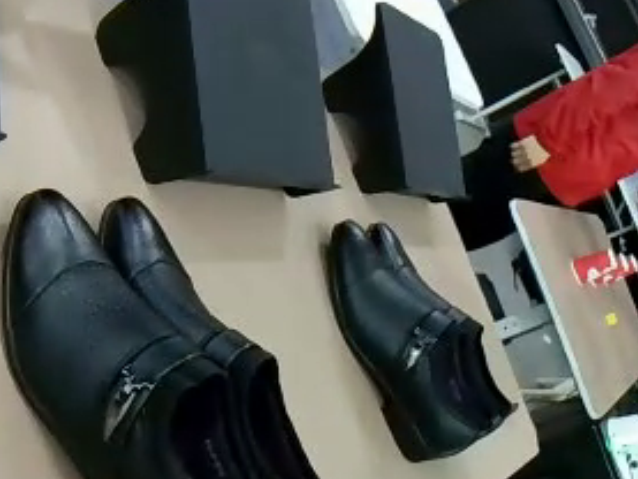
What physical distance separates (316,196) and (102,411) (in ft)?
1.652

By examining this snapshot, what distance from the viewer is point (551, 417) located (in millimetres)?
2221

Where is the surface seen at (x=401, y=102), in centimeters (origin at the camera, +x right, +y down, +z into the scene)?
(10.3, -17.4, 104.2)

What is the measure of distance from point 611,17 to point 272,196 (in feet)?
14.205

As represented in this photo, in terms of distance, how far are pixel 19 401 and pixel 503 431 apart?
0.776 meters

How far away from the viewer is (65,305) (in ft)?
1.613

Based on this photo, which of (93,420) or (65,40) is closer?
(93,420)

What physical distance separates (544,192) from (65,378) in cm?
226.3

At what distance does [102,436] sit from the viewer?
0.465 meters

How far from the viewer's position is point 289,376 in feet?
2.428

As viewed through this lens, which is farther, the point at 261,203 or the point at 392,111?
the point at 392,111

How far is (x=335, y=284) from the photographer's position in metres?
0.868

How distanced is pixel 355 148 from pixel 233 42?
1.239ft

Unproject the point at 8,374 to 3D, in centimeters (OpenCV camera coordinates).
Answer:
(-19.4, 7.9, 49.0)

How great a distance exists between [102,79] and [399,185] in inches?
17.23

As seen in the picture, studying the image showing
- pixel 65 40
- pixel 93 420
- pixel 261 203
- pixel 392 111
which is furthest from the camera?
pixel 392 111

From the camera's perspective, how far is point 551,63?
190.38 inches

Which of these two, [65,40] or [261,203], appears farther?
[261,203]

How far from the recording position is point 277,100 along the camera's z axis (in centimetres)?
77.2

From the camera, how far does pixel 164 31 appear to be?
0.683 metres

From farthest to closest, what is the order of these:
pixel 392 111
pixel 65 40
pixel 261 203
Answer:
pixel 392 111 → pixel 261 203 → pixel 65 40

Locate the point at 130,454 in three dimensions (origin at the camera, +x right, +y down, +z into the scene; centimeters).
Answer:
(-10.9, 12.0, 45.7)

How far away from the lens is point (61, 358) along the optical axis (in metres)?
0.479
